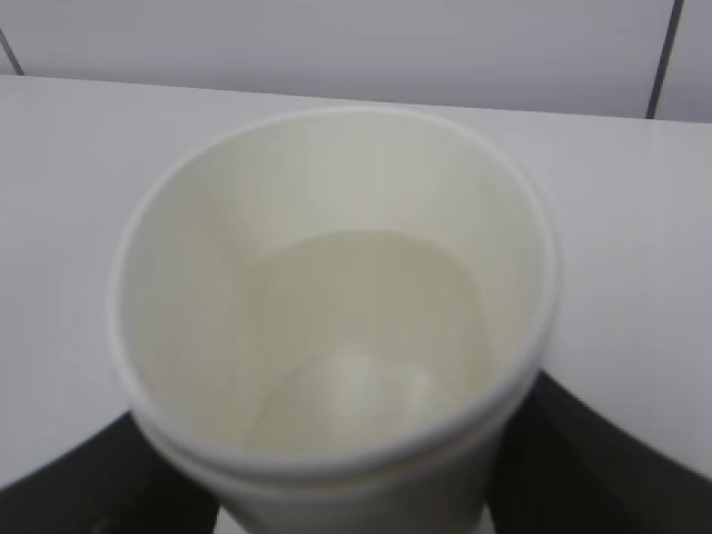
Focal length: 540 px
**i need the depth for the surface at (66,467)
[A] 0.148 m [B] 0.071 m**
[B] 0.071 m

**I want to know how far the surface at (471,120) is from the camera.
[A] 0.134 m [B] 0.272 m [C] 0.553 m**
[B] 0.272 m

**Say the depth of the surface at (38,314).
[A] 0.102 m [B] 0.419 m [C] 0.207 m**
[C] 0.207 m

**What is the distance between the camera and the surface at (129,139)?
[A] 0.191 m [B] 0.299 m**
[B] 0.299 m

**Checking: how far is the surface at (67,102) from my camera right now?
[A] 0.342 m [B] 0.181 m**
[A] 0.342 m

